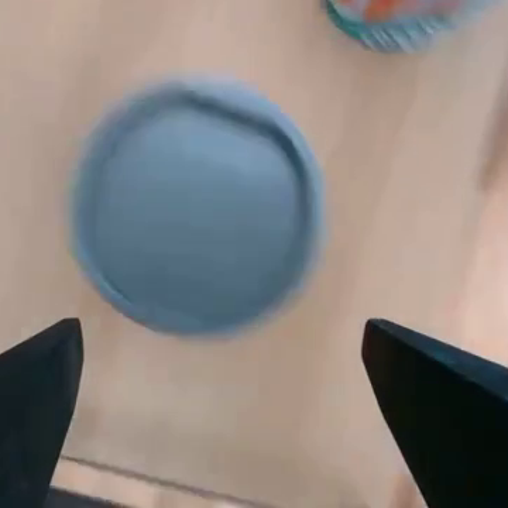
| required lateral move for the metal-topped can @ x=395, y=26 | Right. |
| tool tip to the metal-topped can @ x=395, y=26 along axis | 235 millimeters. |
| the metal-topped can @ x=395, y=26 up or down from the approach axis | Up. |
